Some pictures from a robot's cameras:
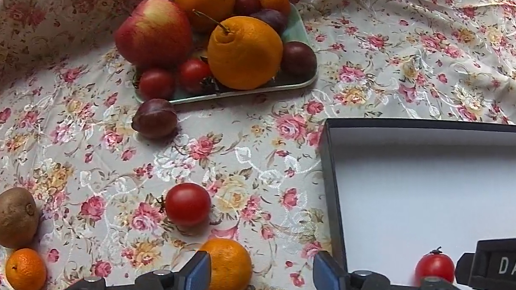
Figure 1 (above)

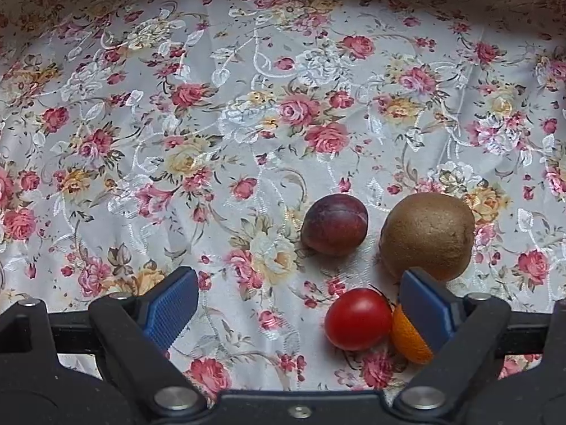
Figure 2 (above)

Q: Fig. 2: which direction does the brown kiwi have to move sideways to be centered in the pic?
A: left
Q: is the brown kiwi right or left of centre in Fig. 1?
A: left
